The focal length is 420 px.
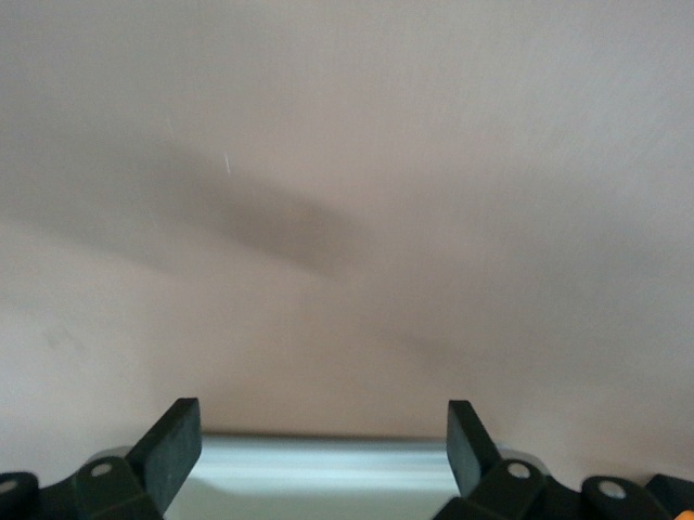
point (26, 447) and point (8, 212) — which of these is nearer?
point (8, 212)

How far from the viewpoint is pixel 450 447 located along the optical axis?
148 millimetres

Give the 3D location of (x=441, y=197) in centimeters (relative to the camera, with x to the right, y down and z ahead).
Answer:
(5.3, -3.9, 24.6)

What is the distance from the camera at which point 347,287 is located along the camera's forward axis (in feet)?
0.898

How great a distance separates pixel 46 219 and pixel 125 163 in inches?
2.62

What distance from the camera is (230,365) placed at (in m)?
0.303

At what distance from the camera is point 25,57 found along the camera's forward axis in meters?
0.214

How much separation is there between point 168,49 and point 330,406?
0.840 feet

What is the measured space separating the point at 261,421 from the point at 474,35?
11.70 inches

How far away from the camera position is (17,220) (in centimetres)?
25.4

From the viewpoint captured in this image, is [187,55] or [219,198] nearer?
[187,55]

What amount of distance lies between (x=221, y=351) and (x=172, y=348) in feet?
0.113

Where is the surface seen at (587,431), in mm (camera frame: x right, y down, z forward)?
(188, 133, 331)

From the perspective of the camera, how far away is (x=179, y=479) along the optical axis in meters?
0.133

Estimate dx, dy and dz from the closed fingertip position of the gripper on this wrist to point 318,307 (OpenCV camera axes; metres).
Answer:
(-0.011, -0.034, 0.116)

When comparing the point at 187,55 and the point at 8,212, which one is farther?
the point at 8,212

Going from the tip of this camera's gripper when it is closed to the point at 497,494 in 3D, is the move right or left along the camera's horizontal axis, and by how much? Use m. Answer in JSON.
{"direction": "right", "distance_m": 0.044}

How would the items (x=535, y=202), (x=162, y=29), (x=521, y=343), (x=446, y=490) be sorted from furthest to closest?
1. (x=446, y=490)
2. (x=521, y=343)
3. (x=535, y=202)
4. (x=162, y=29)

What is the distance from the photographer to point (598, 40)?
209mm

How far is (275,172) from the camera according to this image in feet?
0.788

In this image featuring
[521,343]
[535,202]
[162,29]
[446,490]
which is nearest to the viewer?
[162,29]

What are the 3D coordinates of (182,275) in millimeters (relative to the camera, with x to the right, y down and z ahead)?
(-108, 7, 270)

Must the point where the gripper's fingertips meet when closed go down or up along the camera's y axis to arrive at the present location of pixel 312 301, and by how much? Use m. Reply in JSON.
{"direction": "up", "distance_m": 0.038}

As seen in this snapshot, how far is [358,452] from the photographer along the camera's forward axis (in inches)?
12.67

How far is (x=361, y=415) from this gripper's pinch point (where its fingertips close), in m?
0.170

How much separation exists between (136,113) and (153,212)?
5.7cm

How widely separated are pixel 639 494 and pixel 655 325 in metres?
0.238
